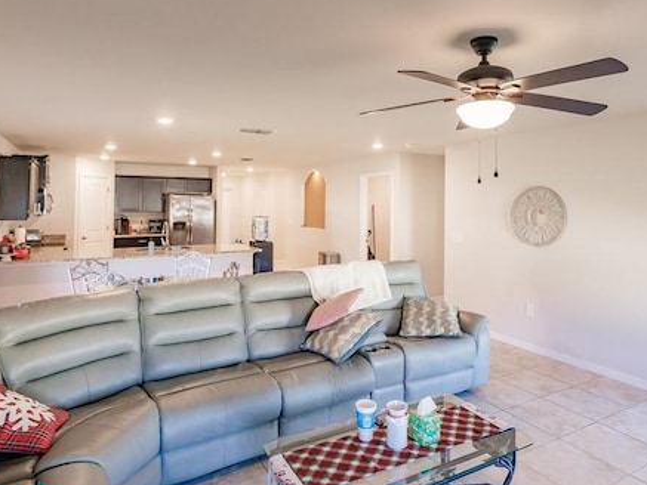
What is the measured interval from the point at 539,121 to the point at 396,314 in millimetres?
2280

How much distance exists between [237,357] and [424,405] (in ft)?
4.39

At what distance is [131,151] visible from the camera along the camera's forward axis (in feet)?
22.4

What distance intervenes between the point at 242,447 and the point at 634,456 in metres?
2.41

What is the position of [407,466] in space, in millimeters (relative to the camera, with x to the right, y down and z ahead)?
(384, 1005, 2028)

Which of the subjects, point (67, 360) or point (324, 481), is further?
point (67, 360)

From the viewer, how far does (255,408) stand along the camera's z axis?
260 cm

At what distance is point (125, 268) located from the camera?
17.5 ft

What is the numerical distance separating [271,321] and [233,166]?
6.19 metres

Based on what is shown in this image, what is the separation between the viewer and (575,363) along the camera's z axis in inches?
168

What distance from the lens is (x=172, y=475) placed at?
246cm

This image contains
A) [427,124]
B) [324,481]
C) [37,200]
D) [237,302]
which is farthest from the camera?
[37,200]

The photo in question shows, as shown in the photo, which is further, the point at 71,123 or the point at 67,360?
the point at 71,123

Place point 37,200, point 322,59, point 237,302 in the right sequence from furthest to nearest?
point 37,200 > point 237,302 > point 322,59

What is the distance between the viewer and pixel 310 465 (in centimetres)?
205

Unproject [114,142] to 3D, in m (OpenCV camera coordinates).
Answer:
(-2.67, -1.30, 5.82)

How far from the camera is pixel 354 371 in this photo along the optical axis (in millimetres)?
2993

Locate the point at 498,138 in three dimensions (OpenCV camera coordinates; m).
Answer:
(1.99, -1.19, 4.88)

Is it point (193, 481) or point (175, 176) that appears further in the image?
point (175, 176)

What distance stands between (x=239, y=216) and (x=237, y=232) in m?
0.42

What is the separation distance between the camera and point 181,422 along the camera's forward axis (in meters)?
2.41

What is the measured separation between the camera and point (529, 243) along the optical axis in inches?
183

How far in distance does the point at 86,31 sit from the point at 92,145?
4559mm
